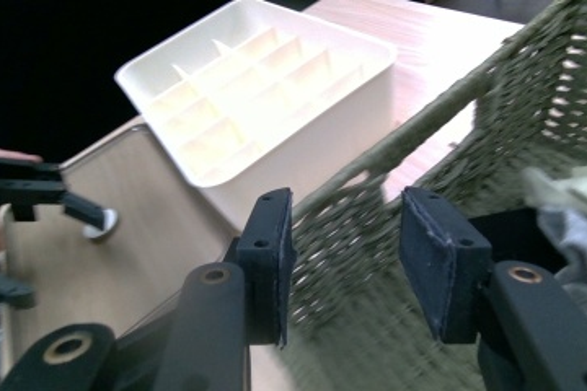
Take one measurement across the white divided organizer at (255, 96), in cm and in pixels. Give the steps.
Actual size ≈ 19.9 cm
Edges: (174, 159), (355, 31)
Apparent size = √((355 − 174)² + (159 − 31)²) = 222 px
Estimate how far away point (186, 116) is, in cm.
38.1
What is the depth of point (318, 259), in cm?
18.4
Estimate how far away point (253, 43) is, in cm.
44.0
